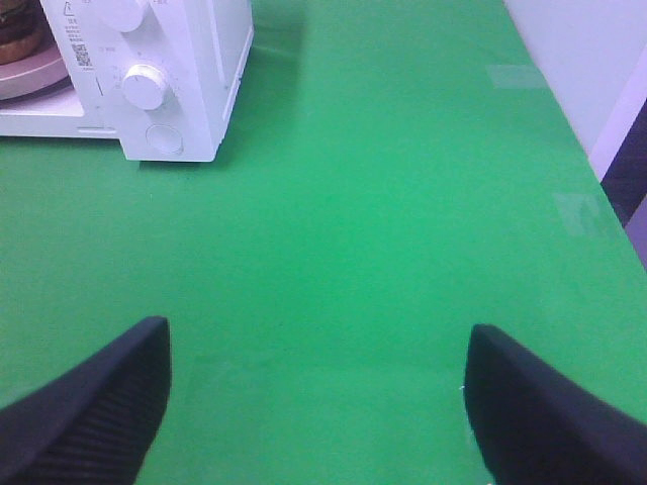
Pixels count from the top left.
Input: In m, what are the coordinates of the knob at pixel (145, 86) in a camera-aligned frame (x right, y down, z forward) whose origin is the gripper's fingertip point?
Output: -0.154, -0.150, 0.319
